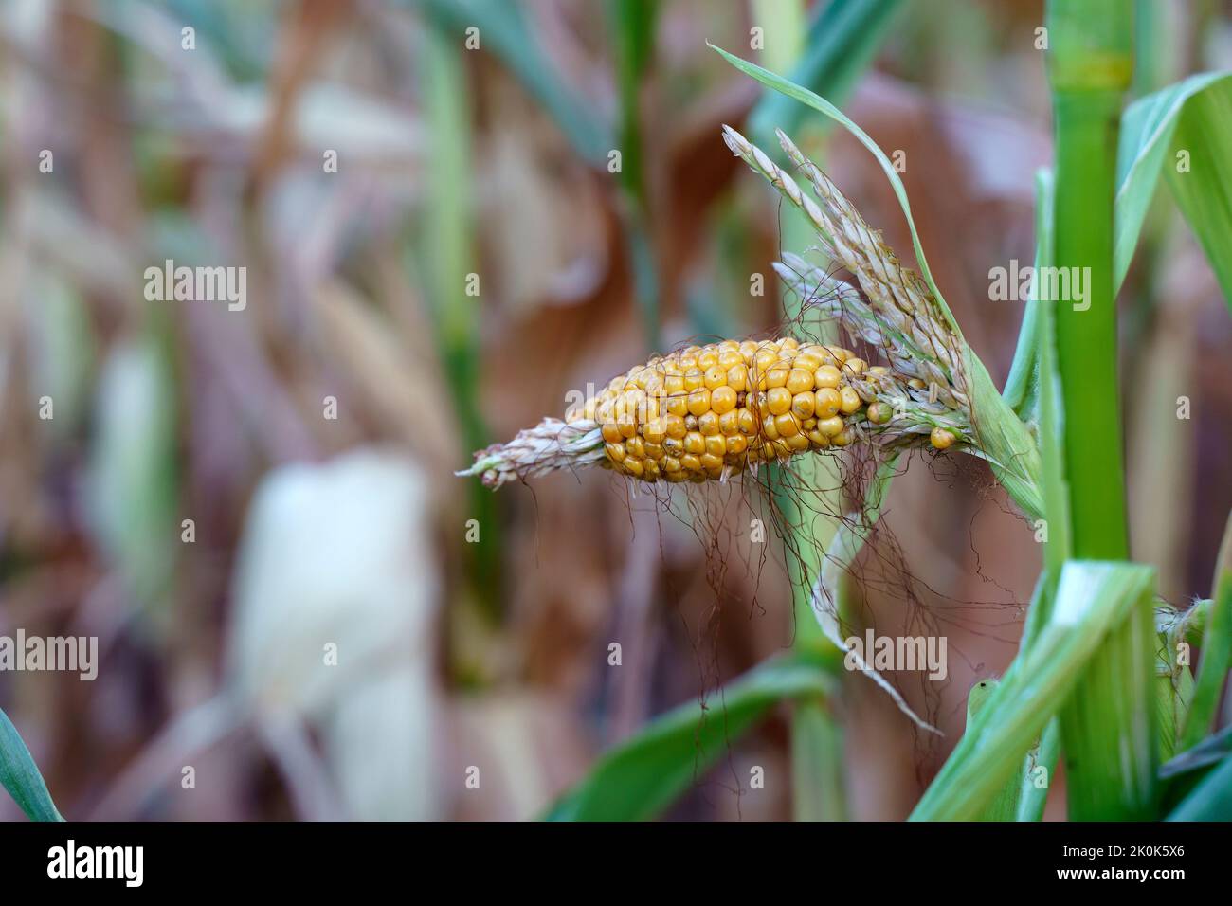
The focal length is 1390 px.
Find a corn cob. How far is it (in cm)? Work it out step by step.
Location: (728, 414)
Endpoints: (459, 474), (957, 410)
Apparent span = sqrt((957 - 459)^2 + (474 - 410)^2) = 502 px
Real span: about 14.7 cm
Depth = focal length * real span / apparent span = 1390 * 14.7 / 502 = 40.7 cm
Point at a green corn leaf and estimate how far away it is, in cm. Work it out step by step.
Location: (985, 396)
Endpoints: (711, 45), (1040, 511)
Apparent span = sqrt((1040 - 711)^2 + (511 - 45)^2) = 570 px
Real span: about 16.7 cm
Depth = focal length * real span / apparent span = 1390 * 16.7 / 570 = 40.7 cm
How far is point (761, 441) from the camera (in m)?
0.407
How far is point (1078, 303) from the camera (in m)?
0.398
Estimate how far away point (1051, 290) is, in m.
0.398
